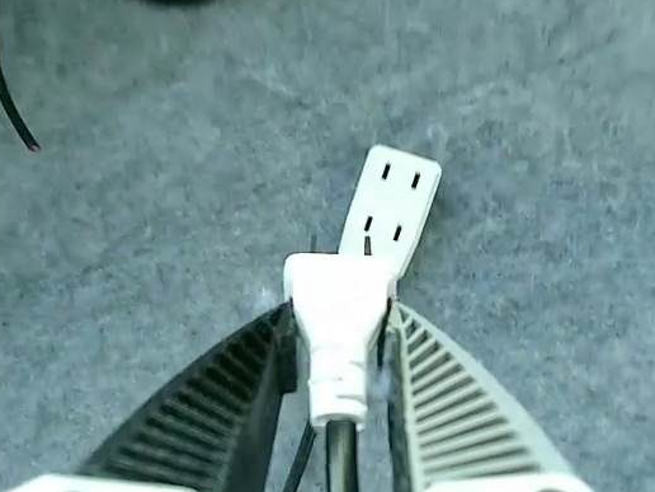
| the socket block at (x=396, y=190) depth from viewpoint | 22.1 centimeters. |
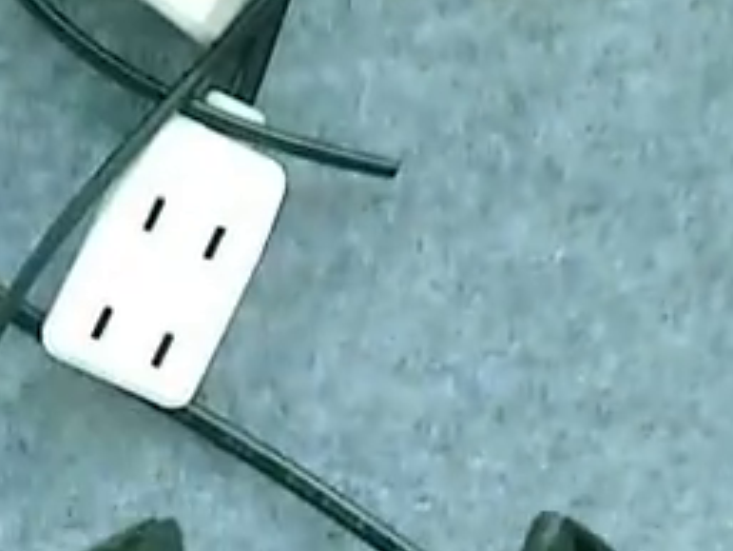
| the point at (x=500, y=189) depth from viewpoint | 26.0 centimeters. |
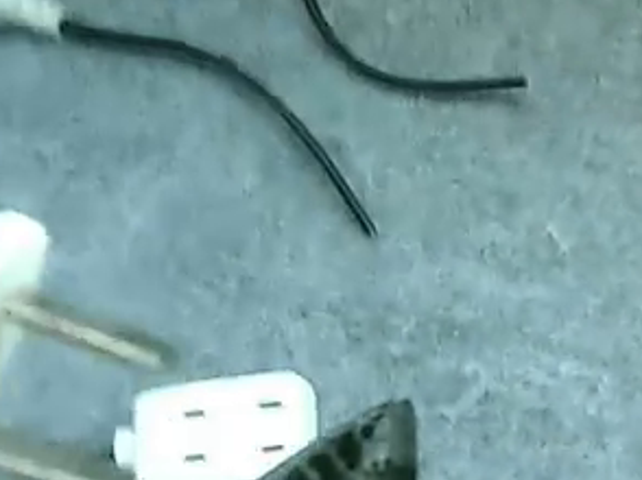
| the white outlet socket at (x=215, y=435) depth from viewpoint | 28.7 centimeters. |
